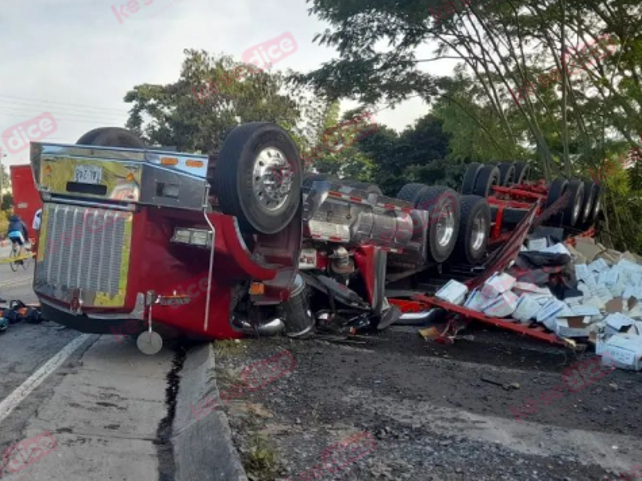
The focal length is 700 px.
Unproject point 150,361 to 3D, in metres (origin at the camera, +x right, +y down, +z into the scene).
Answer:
(-1.50, 1.06, 6.14)

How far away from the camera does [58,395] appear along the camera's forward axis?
15.8ft

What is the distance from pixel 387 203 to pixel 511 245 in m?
2.59

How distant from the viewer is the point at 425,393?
17.5 feet

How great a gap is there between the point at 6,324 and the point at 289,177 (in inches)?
143

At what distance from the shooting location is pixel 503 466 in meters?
3.72

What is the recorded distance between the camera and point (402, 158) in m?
33.8

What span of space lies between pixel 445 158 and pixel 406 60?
14727 millimetres

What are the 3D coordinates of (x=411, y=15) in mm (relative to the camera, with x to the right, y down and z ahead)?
(1978, -4930, 15552)

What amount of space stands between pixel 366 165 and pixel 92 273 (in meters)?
33.5

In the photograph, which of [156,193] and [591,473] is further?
[156,193]

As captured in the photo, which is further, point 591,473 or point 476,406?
point 476,406

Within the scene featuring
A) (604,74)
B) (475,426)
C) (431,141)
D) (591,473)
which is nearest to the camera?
(591,473)

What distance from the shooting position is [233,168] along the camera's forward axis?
5660 millimetres

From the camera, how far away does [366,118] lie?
27.8m

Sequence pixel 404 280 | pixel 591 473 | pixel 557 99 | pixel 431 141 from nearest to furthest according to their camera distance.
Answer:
1. pixel 591 473
2. pixel 404 280
3. pixel 557 99
4. pixel 431 141

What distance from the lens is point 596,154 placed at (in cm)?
1841

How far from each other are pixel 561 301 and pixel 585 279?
159cm

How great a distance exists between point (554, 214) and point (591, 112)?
862 cm

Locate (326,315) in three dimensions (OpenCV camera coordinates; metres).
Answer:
(0.06, 0.82, 7.68)

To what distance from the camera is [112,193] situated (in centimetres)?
557

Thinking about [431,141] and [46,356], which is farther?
[431,141]

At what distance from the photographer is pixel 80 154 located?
5.73 metres
